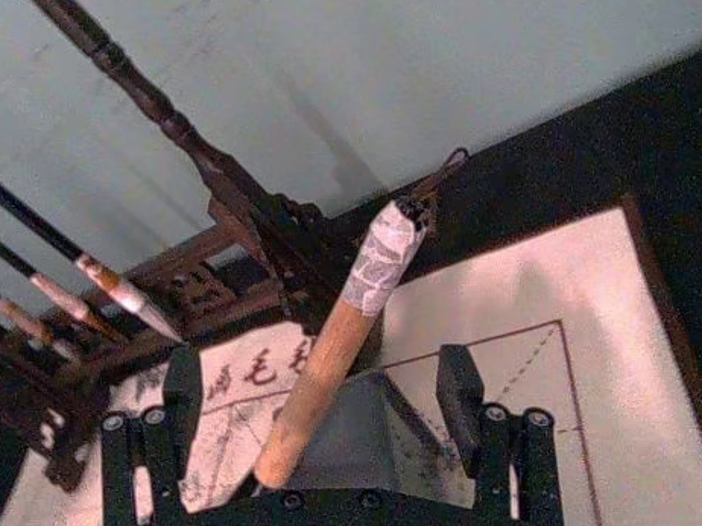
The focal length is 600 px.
Determine whether the tan handle at (342, 338) is wider than 0.03 metres.
No
What's the depth to the tan handle at (342, 338) (m)? Number only.
0.182
